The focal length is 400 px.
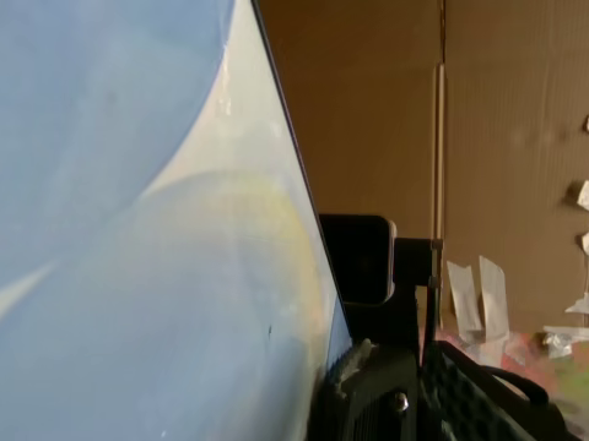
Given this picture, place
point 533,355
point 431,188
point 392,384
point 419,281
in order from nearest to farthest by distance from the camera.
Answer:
point 392,384 < point 419,281 < point 431,188 < point 533,355

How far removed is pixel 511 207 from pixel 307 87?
512mm

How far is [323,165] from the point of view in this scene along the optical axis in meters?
0.919

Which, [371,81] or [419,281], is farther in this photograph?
[371,81]

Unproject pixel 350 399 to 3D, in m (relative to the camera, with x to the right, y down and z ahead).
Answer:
(0.015, 0.050, 0.110)

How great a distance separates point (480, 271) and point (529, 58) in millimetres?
455

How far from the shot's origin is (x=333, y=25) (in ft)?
2.725

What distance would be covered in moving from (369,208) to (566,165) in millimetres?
405

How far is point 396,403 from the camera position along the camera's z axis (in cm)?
13.6

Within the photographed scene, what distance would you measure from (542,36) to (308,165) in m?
0.523

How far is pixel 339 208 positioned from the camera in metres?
0.944

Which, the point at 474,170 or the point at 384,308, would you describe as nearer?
the point at 384,308

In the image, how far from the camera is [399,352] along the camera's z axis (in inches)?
5.77

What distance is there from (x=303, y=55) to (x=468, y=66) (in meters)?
0.337

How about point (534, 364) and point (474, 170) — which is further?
point (534, 364)

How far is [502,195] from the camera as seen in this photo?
0.854 m

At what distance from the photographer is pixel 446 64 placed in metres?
0.805

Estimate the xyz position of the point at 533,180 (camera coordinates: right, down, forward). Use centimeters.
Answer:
(49.8, -8.3, 83.2)

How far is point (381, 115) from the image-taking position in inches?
33.85

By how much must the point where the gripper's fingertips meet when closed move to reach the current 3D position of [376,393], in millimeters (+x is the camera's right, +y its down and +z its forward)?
(27, 20, 29)

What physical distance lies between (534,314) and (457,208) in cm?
31.1

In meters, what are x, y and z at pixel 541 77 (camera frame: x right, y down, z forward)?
(0.481, -0.278, 0.774)

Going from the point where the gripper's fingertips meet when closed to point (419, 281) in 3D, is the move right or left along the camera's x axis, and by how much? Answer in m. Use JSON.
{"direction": "right", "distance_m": 0.060}

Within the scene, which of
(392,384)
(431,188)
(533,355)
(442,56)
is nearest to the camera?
(392,384)

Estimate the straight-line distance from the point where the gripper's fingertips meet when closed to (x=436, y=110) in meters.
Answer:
0.838

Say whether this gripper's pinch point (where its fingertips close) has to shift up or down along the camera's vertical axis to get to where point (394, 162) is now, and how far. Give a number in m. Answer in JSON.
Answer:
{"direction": "up", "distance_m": 0.162}

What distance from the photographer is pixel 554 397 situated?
0.962 meters
